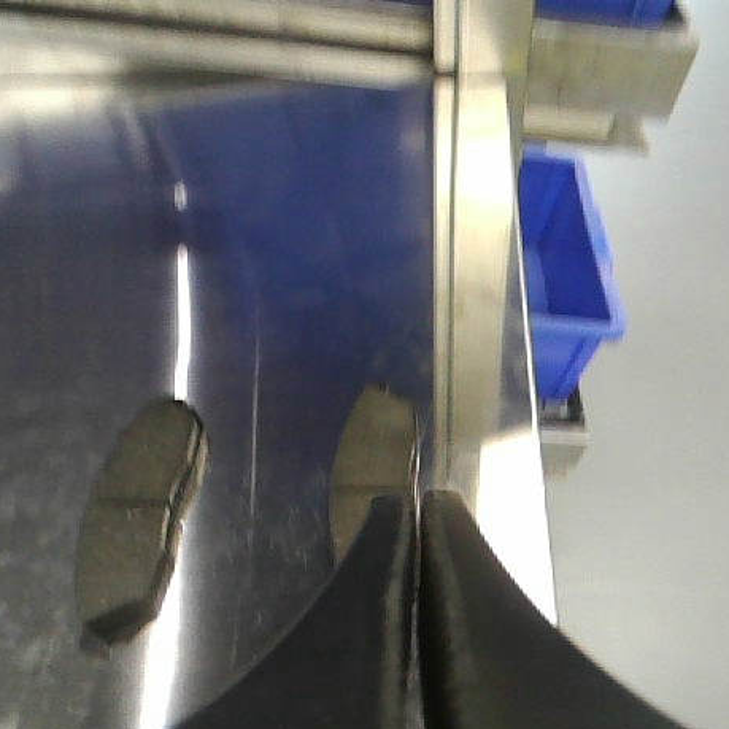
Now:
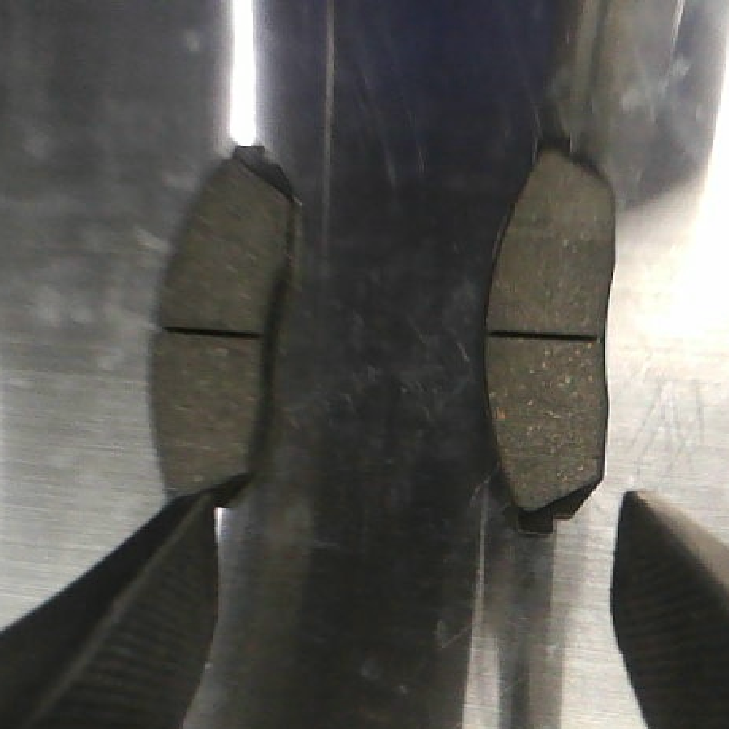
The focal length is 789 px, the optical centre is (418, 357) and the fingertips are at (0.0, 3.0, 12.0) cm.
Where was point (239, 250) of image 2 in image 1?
[159, 449]
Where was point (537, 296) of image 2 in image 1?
[364, 465]
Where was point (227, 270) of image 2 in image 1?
[149, 461]
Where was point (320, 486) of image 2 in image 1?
[199, 619]
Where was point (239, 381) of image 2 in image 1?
[147, 533]
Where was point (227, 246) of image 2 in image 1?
[151, 447]
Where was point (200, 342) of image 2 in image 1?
[122, 507]
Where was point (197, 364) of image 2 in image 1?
[117, 523]
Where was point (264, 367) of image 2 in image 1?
[167, 527]
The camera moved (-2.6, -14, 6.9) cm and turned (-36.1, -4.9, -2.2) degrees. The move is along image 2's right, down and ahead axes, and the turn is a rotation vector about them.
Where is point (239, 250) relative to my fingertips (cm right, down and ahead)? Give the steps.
Same point in image 1: (159, 449)
Lens distortion: small
Without the rotation = (159, 449) rotated by (36.1, 4.9, 2.2) degrees = (210, -95)
Disparity in y = -95 − 250 = -345 px
Pixels from centre = -95 − 357 = -452 px
Depth = (focal length × move down − pixels from centre × move ahead) ÷ disparity = (789 × (-14) − (-452) × 6.9) ÷ (-345) = (-11046 − (-3118.8)) ÷ (-345) = -7927.2 ÷ (-345) = 23.0 cm
Right of the camera = (x − centre x) × depth ÷ focal length = (239 − 418) × 23.0 ÷ 789 = -5.2 cm
Down from the camera = (y − centre y) × depth ÷ focal length = (250 − 357) × 23.0 ÷ 789 = -3.1 cm
Offset = (right, down, depth) − fingertips = (-5.2, -3.1, 23.0) − (0.0, 3.0, 12.0) = (-5.2, -6.1, 11.0) cm
Is that point where the fingertips would close? no
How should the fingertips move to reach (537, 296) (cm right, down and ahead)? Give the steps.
Same point in image 1: (364, 465)
Lens distortion: small
Without the rotation = (364, 465) rotated by (36.1, 4.9, 2.2) degrees = (438, -69)
Disparity in y = -69 − 296 = -365 px
Pixels from centre = -69 − 357 = -426 px
Depth = (focal length × move down − pixels from centre × move ahead) ÷ disparity = (789 × (-14) − (-426) × 6.9) ÷ (-365) = (-11046 − (-2939.4)) ÷ (-365) = -8106.6 ÷ (-365) = 22.2 cm
Right of the camera = (x − centre x) × depth ÷ focal length = (537 − 418) × 22.2 ÷ 789 = 3.3 cm
Down from the camera = (y − centre y) × depth ÷ focal length = (296 − 357) × 22.2 ÷ 789 = -1.7 cm
Offset = (right, down, depth) − fingertips = (3.3, -1.7, 22.2) − (0.0, 3.0, 12.0) = (3.3, -4.7, 10.2) cm
Is that point where the fingertips would close? no
